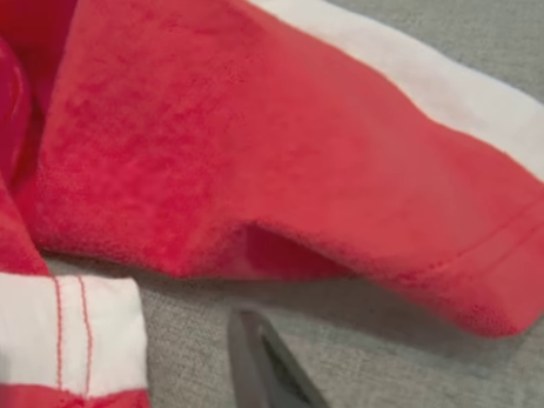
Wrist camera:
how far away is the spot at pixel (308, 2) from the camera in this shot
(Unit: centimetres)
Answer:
Approximately 19.2 cm.
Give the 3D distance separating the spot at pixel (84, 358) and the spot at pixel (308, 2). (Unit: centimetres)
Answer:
Roughly 13.3 cm.
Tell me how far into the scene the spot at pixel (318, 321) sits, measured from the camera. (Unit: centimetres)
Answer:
Roughly 13.7 cm from the viewpoint.
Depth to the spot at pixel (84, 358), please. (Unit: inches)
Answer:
The camera is 4.0 in from the spot at pixel (84, 358).
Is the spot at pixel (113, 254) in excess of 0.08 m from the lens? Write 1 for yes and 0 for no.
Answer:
1
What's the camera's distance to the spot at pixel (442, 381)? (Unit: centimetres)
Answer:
The depth is 12.8 cm.
